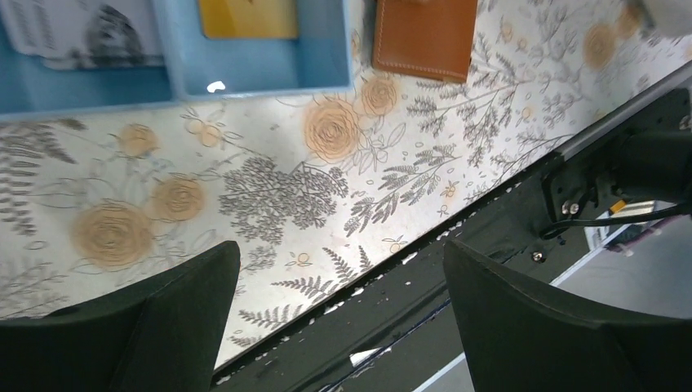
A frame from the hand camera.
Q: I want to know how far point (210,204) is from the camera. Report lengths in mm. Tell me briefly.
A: About 217 mm from the camera.
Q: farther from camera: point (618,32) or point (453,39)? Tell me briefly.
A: Point (618,32) is further away.
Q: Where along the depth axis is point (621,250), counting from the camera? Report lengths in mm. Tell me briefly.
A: It's roughly 380 mm from the lens.
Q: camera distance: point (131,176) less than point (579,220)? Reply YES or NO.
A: YES.
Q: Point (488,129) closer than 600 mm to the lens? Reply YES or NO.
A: YES.
